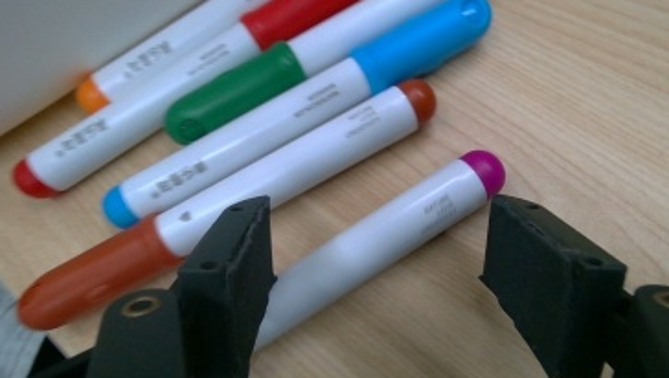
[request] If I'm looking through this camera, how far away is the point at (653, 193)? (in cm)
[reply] 11.2 cm
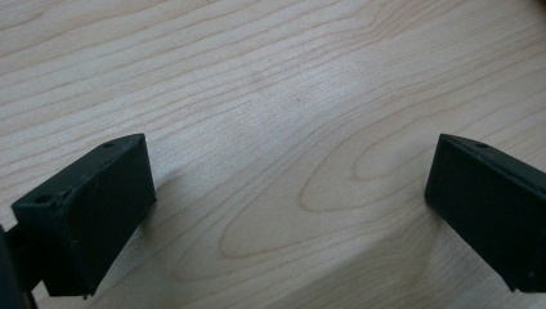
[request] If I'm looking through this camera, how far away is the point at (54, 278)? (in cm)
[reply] 5.5 cm
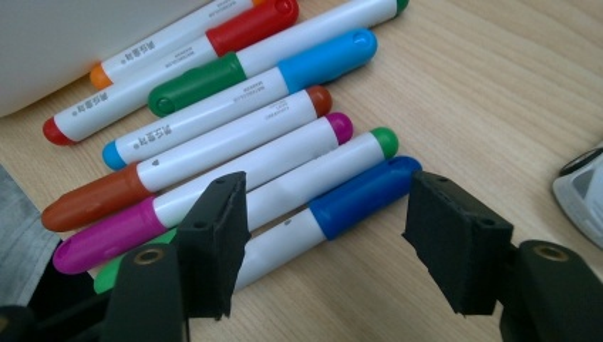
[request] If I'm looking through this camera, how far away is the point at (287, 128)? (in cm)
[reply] 13.4 cm
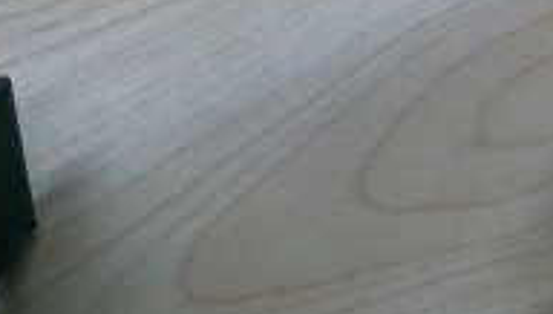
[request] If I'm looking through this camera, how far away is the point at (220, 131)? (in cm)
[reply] 10.0 cm
